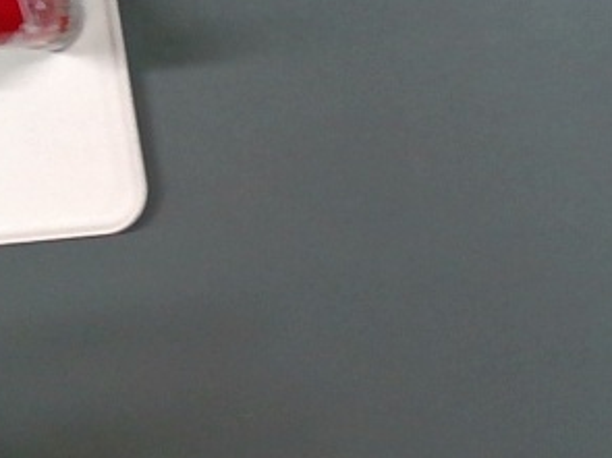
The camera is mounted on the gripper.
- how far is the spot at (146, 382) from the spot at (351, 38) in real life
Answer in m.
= 0.303
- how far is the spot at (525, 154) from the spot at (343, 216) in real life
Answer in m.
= 0.141
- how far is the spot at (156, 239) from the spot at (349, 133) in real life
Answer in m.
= 0.163
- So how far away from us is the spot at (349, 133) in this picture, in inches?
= 23.0
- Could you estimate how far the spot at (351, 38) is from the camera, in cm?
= 57.0
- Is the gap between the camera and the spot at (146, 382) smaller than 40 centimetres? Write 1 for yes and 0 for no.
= 0
